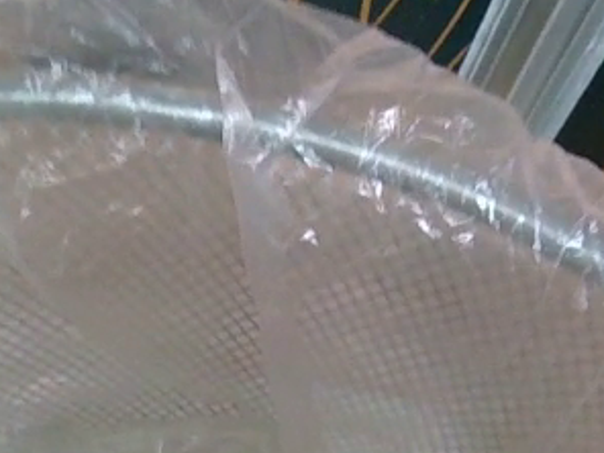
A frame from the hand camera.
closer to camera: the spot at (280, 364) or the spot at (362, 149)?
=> The spot at (362, 149) is nearer the lens.
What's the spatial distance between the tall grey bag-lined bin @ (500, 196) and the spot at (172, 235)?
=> approx 0.054m
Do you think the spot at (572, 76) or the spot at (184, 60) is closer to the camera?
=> The spot at (184, 60), it seems.
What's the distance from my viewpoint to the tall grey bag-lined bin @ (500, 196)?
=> 0.125m.
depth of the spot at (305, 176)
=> 0.125m or so.
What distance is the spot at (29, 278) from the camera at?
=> Looks like 0.136m.
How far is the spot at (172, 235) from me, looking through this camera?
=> Around 0.136m.
